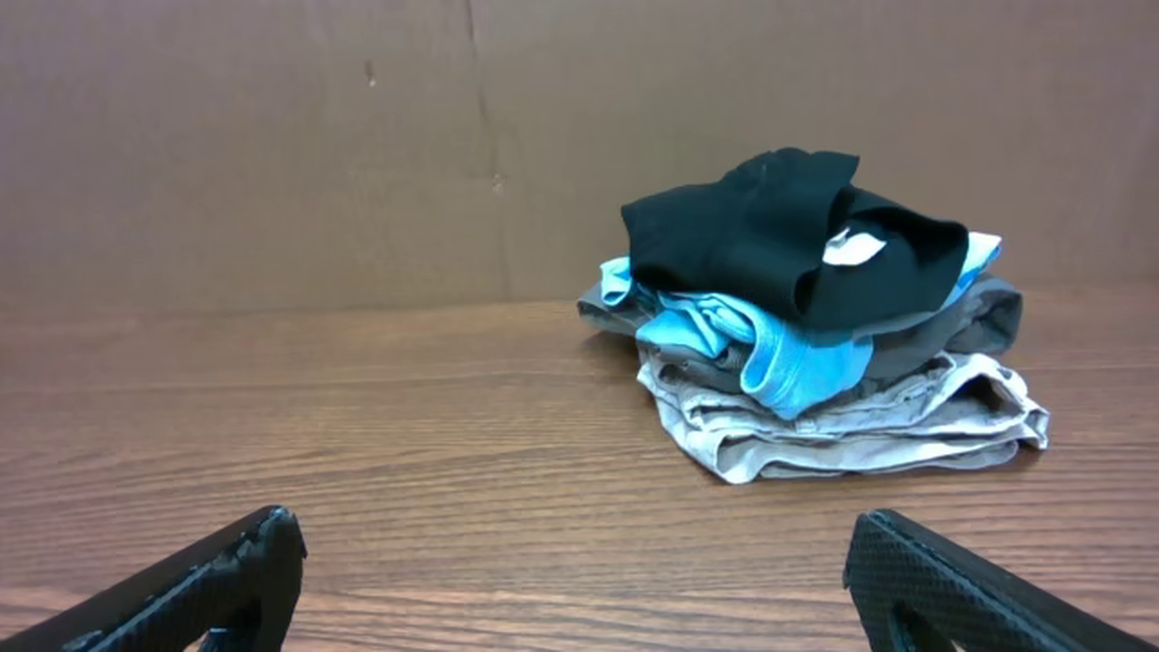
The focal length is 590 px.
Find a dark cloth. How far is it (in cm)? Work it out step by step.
Location: (730, 236)
Opposite edges: (651, 197), (959, 273)
Size in the image = √((959 - 651)² + (273 - 197)²) = 317 px
True size ≈ 20.8 cm
Depth = focal length · true size / size in the image = 590 · 20.8 / 317 = 38.7 cm
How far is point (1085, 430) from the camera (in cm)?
38.2
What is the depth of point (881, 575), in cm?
8.6
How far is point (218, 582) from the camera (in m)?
0.07
